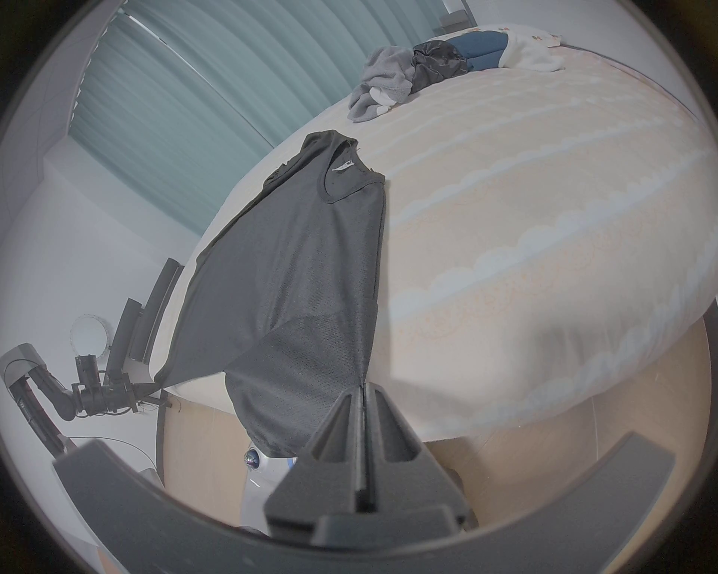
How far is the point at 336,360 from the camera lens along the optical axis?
115 mm

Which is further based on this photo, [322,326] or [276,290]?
[276,290]

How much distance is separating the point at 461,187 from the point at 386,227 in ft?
0.23

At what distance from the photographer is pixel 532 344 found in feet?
0.23

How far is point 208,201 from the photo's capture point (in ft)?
5.73

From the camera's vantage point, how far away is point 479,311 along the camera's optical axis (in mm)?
92

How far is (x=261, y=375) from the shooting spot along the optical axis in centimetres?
14.2

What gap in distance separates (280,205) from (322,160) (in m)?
0.12

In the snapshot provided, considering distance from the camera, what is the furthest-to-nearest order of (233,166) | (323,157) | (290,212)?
1. (233,166)
2. (323,157)
3. (290,212)

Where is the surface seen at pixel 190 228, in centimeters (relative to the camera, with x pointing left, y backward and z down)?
(227.3, -203.8, -79.4)

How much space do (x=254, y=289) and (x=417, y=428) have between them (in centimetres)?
22.0

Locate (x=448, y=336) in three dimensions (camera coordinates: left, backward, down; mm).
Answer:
(-48, -95, 26)

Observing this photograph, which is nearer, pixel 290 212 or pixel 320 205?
pixel 320 205

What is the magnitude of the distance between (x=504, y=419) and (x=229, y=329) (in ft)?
0.92

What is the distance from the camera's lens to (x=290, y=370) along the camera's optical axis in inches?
5.11

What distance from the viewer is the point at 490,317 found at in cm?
8.7

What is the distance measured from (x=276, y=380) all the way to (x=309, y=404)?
0.04 metres

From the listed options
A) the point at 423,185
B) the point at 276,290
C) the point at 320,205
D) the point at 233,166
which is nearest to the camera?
the point at 423,185

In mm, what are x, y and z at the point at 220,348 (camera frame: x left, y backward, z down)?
(178, -211, 79)

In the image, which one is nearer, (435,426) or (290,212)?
(435,426)

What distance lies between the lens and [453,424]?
3.28 inches

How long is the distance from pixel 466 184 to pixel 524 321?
113mm

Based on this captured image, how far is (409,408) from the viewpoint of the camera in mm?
93
